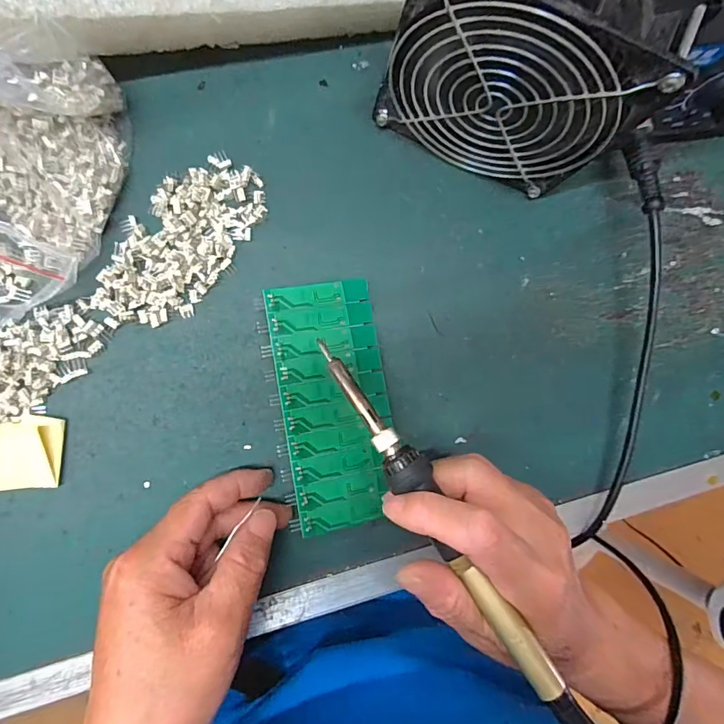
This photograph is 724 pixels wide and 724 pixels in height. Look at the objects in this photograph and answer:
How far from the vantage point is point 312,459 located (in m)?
0.26

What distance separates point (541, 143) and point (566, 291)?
3.84 inches

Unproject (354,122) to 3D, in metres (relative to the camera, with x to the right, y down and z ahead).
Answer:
(-0.006, -0.152, 0.283)

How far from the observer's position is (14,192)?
0.24 m

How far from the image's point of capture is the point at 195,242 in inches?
10.06

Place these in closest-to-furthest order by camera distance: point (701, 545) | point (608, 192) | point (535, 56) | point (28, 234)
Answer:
point (535, 56), point (28, 234), point (608, 192), point (701, 545)

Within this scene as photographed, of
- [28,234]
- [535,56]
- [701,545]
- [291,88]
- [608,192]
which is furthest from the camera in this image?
[701,545]

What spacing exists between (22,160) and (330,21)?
0.19 m

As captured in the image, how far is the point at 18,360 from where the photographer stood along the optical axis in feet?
0.78

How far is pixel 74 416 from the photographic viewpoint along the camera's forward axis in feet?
0.82

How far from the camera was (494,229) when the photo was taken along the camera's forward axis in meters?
0.29

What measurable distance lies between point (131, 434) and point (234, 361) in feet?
0.23

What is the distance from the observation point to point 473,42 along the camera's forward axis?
20.1cm

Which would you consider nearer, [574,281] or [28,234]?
[28,234]

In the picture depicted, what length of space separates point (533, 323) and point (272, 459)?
183 mm

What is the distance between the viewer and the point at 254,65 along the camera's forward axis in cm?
27.4

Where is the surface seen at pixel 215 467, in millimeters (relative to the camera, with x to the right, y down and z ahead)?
(-86, 61, 262)

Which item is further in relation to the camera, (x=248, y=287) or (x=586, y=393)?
(x=586, y=393)

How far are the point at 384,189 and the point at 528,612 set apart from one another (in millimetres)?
237

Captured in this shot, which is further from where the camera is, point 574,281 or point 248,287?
point 574,281

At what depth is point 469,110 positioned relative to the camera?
0.786 feet

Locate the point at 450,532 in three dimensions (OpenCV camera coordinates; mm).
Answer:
(35, 69, 193)

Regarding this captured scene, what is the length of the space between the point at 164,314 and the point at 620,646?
30.3cm
